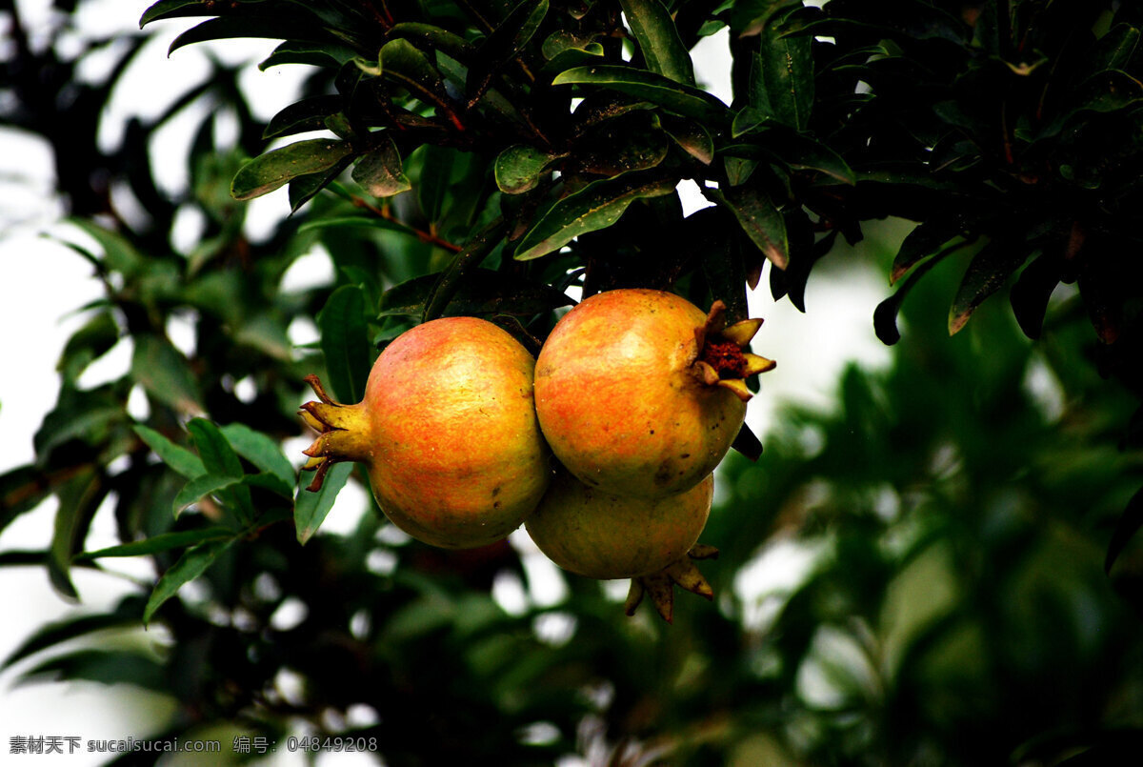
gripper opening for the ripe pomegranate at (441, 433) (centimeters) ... 8.6
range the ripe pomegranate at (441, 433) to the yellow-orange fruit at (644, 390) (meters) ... 0.081
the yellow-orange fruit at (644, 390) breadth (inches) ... 3.1
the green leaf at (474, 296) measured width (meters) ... 0.020
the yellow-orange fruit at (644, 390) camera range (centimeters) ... 52.6
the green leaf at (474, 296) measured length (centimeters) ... 8.0
